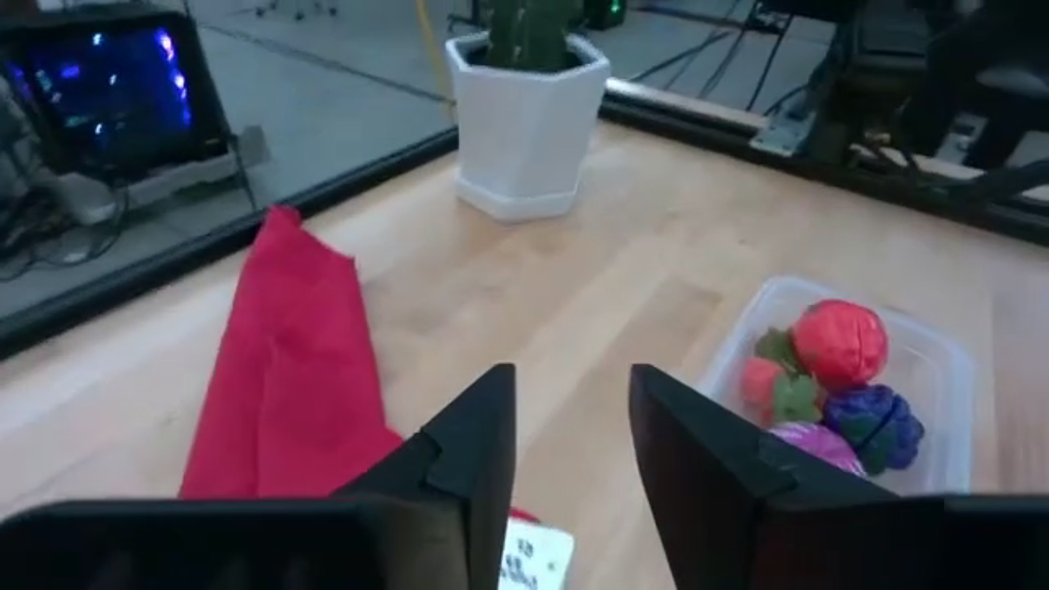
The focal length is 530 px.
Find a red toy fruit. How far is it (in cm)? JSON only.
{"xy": [840, 336], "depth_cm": 30.6}
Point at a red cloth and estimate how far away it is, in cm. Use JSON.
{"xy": [292, 433], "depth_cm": 28.4}
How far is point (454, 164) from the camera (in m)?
0.588
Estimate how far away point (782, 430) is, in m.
0.276
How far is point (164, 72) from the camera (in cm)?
218.6
